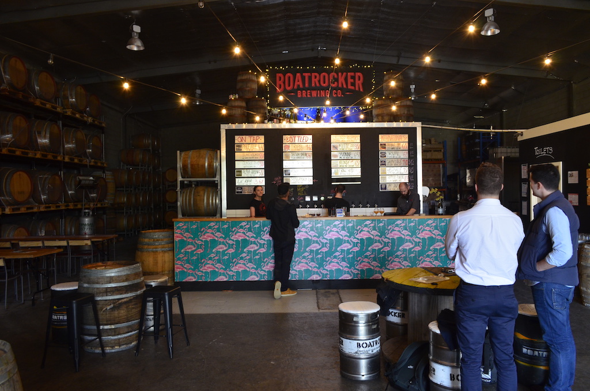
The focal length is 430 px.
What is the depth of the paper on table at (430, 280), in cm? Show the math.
Opposite edges: (410, 279), (449, 279)
True size ~ 32.5 cm
Size in pixels = 449 - 410 = 39 px
Distance from the camera = focal length * true size / size in pixels = 430 * 32.5 / 39 = 358.3 cm
